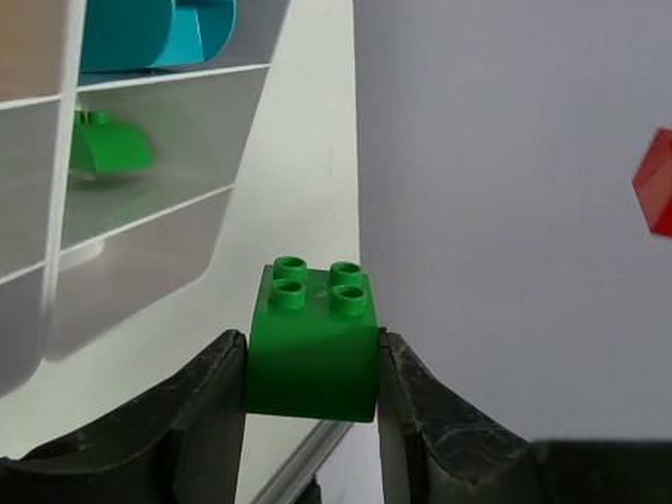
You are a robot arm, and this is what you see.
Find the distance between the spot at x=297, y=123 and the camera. about 46.9 cm
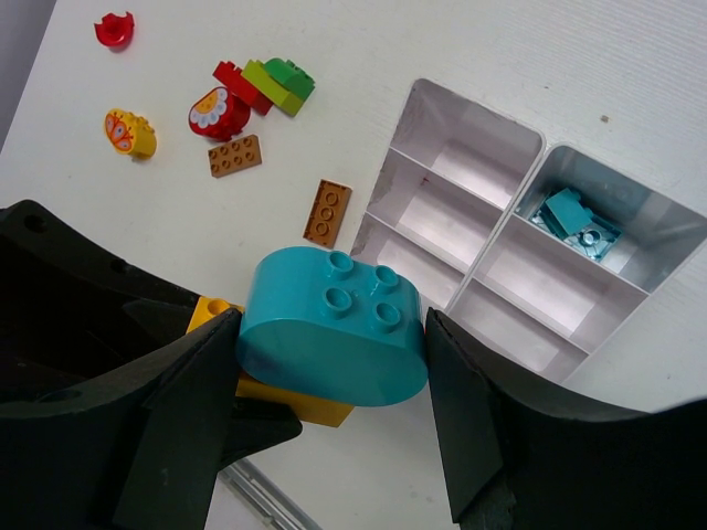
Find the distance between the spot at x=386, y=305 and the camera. about 13.3 cm
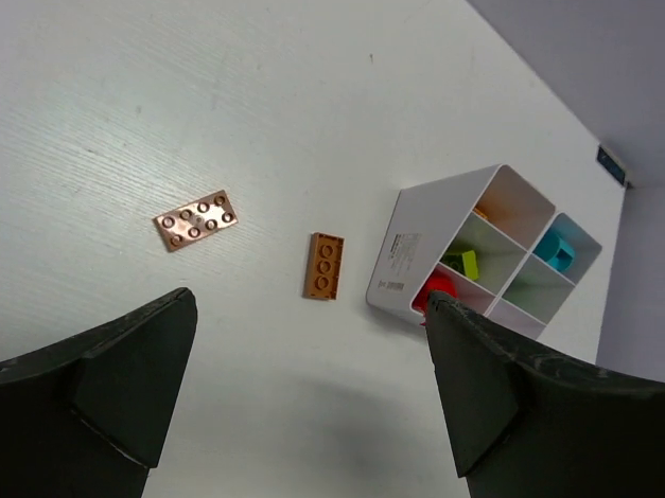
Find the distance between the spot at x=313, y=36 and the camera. about 42.7 cm
